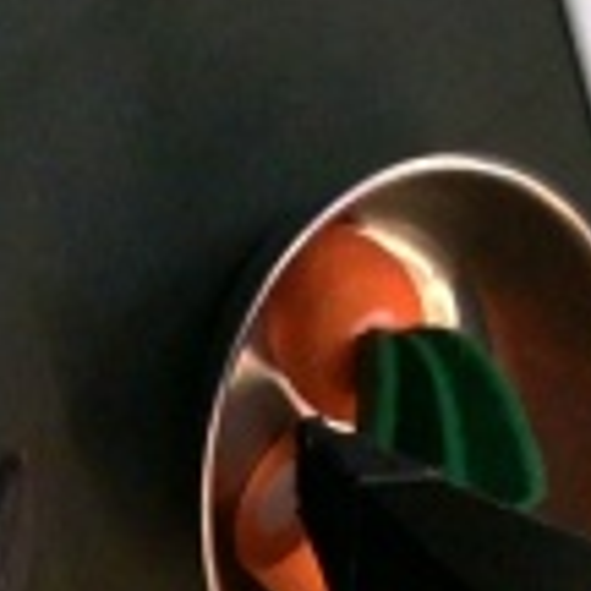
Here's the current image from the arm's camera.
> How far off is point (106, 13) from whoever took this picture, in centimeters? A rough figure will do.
22 centimeters.
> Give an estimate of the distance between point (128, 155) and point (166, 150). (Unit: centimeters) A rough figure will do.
Roughly 1 centimeter.
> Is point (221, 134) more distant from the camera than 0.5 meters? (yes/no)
No.
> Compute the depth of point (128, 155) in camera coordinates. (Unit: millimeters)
232 millimeters.
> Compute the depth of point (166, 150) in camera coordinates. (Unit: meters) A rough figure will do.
It's about 0.23 meters away.
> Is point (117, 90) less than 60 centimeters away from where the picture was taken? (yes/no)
Yes.
